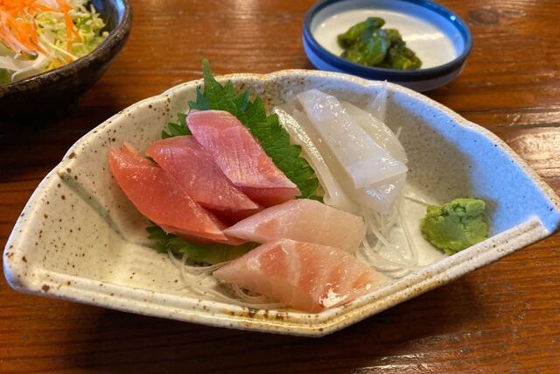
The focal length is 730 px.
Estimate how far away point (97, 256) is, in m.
0.244
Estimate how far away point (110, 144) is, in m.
0.252
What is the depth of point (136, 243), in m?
0.260
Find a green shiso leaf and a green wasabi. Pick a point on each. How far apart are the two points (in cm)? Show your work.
Green shiso leaf: at (256, 128), depth ≈ 26.1 cm
Green wasabi: at (455, 224), depth ≈ 25.7 cm
Gap in the image plane ≈ 7.8 cm
Depth gap = 26.1 − 25.7 = 0.4 cm
Distance = √(gap in the image plane² + depth gap²) = √(7.8² + 0.4²) = 7.8 cm
